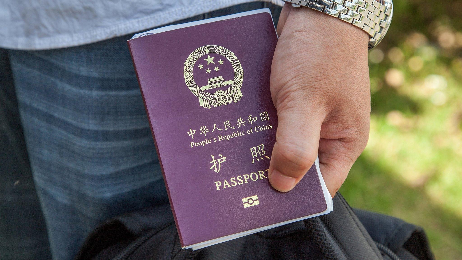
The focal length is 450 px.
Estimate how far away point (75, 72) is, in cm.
30.2
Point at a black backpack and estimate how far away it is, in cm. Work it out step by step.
Position in the image: (267, 243)
Edge pixels: (84, 243), (425, 237)
Size in pixels = √((425 − 84)² + (243 − 237)²) = 341 px
Physical size ≈ 21.8 cm
Depth = focal length × physical size / size in pixels = 450 × 21.8 / 341 = 28.8 cm
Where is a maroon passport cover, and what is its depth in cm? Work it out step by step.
Position in the image: (218, 127)
Edge pixels: (192, 26), (246, 233)
Size in pixels = √((246 − 192)² + (233 − 26)²) = 214 px
Physical size ≈ 12.3 cm
Depth = focal length × physical size / size in pixels = 450 × 12.3 / 214 = 25.9 cm
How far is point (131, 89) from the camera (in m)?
0.307
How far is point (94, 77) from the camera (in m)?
0.300
